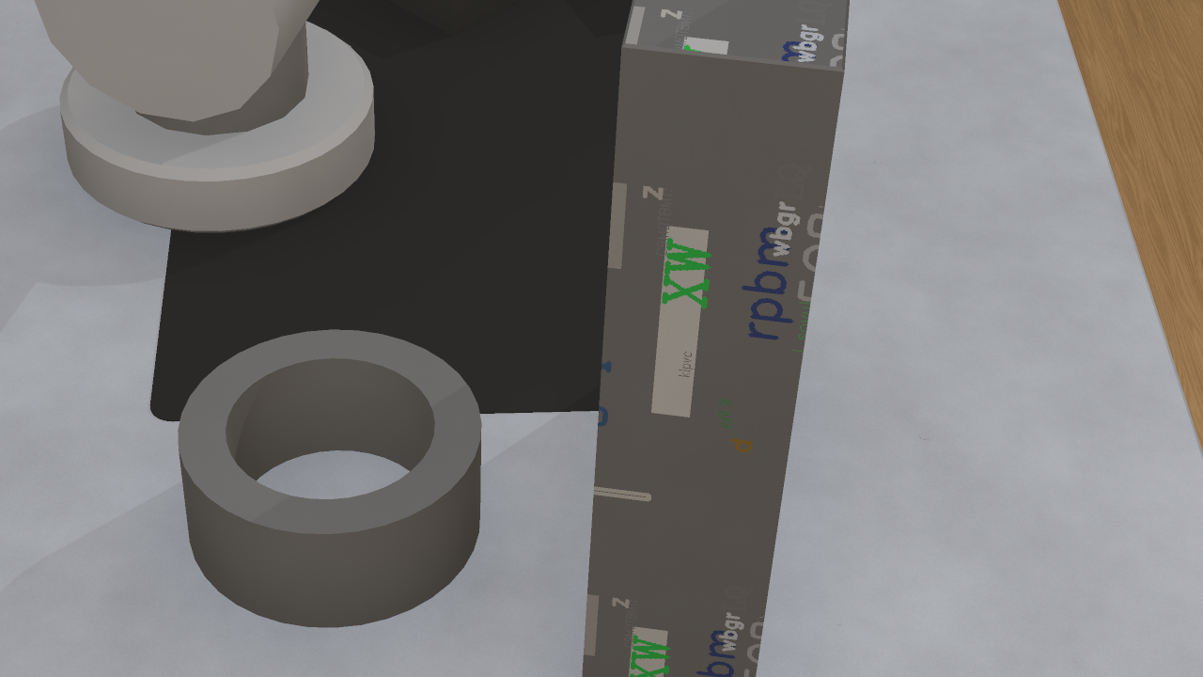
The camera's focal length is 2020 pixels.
Under 0.33 metres from the camera, the spot at pixel [351, 608]? True or false? Answer: False
Is the spot at pixel [1179, 223] more remote from the camera than the spot at pixel [363, 144]? True or false? Answer: True
What distance separates the spot at pixel [1102, 524] from the camera? (in m) Tell me briefly. Answer: Maybe 0.788 metres.
Is the gap between the camera and the spot at pixel [1136, 171] smaller than 5 metres? True or false? Answer: True
